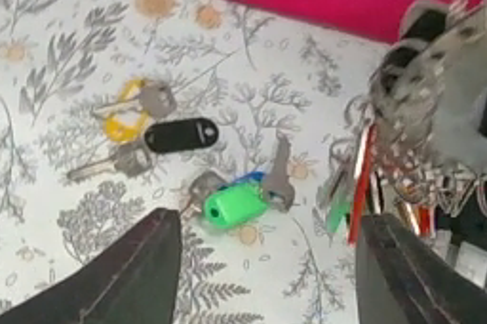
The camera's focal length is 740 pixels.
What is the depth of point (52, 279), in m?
0.420
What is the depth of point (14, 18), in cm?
49.8
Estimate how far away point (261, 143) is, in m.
0.493
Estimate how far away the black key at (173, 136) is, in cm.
48.0
